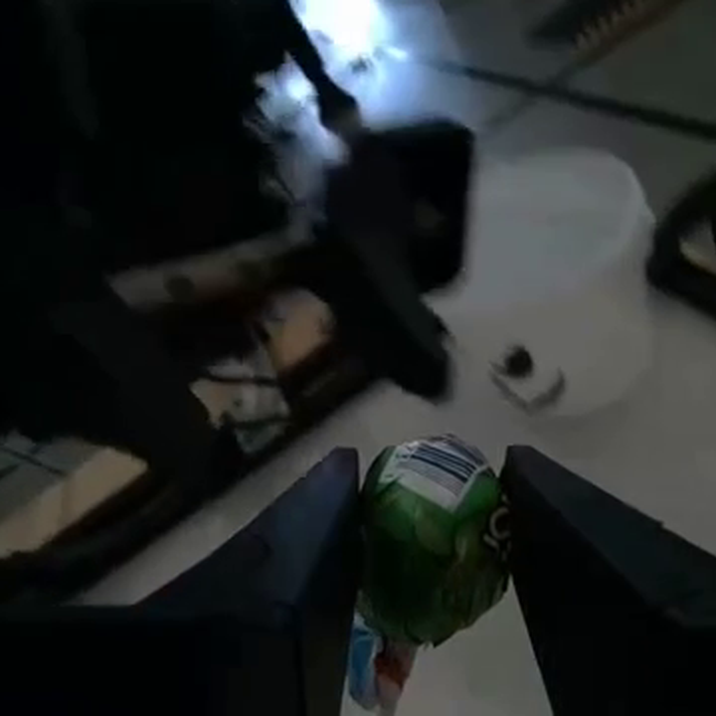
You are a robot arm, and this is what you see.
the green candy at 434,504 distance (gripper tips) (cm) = 1.5
